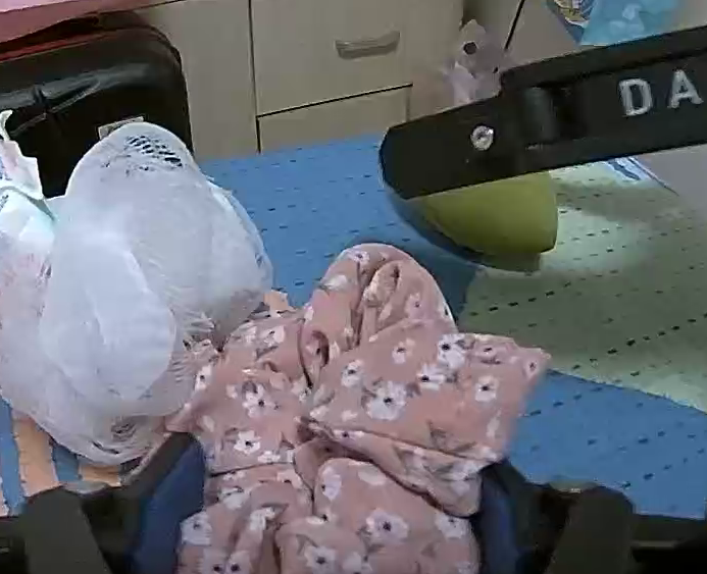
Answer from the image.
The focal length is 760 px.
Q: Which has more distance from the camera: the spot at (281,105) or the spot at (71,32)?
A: The spot at (281,105)
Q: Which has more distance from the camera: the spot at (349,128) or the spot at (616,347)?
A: The spot at (349,128)
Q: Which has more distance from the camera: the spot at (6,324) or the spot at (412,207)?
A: The spot at (412,207)
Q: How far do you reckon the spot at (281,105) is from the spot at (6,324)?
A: 96.0 centimetres
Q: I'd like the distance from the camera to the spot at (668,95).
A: 11.3 centimetres
